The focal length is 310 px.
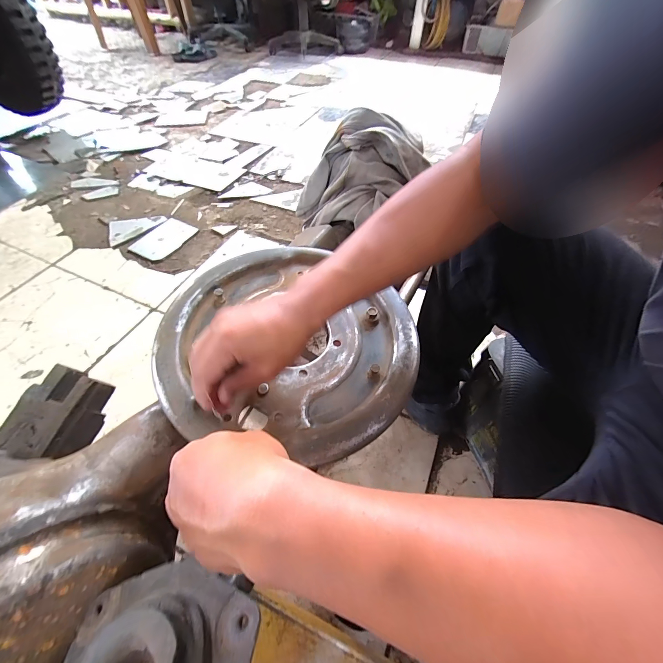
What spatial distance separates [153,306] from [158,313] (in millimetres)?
31

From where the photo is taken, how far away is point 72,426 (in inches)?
17.54

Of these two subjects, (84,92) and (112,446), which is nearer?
(112,446)

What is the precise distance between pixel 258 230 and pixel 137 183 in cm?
54.9

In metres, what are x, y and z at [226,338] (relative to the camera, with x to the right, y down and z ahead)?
(-0.085, 0.006, 0.249)

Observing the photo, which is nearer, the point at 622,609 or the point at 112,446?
the point at 622,609

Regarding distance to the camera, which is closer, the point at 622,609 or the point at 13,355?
the point at 622,609

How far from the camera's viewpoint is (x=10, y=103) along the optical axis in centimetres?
123.8

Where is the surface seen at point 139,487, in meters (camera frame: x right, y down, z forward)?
(-0.179, 0.145, 0.286)

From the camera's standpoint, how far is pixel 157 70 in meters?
1.814

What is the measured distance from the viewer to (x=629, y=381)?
30.7cm

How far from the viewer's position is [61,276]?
2.842ft

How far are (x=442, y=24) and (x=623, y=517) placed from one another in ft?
7.258

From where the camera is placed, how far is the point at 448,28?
1.587m

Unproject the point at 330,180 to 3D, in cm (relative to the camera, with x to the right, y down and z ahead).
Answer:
(-0.2, -26.8, 54.5)

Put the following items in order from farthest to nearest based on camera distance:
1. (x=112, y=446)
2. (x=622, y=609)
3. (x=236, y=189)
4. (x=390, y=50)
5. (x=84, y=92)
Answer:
(x=390, y=50) > (x=84, y=92) > (x=236, y=189) > (x=112, y=446) > (x=622, y=609)

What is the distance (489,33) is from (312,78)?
0.965 meters

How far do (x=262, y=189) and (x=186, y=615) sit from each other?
1.241 meters

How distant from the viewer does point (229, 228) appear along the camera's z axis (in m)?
1.049

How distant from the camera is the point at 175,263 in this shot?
0.935 meters

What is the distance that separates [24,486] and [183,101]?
1940 millimetres

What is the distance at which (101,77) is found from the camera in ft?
5.733

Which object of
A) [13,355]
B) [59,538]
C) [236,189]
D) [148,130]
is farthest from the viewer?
[148,130]
